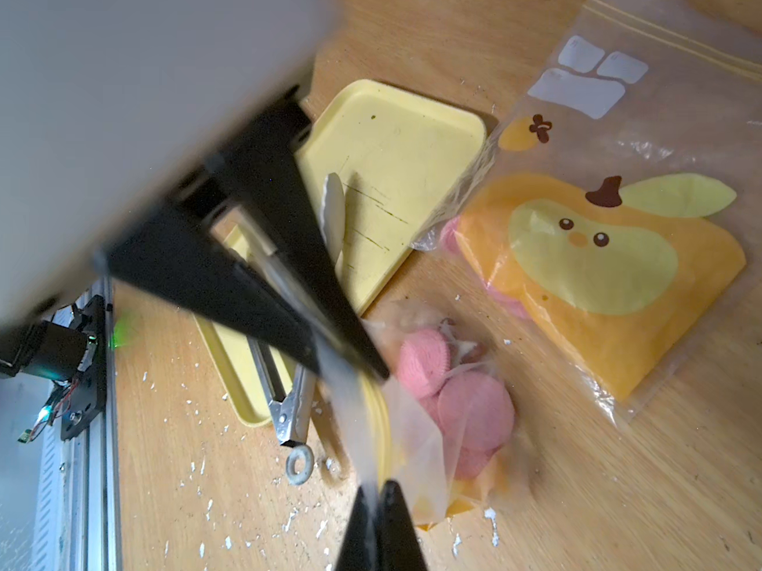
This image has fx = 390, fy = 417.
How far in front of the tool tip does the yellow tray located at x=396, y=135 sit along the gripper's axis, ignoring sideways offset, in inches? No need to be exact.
Looks like 13 in.
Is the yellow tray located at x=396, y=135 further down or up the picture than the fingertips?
In the picture, the yellow tray located at x=396, y=135 appears further up.
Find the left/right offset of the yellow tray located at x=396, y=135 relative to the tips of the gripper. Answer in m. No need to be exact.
Just about 0.02 m to the right.
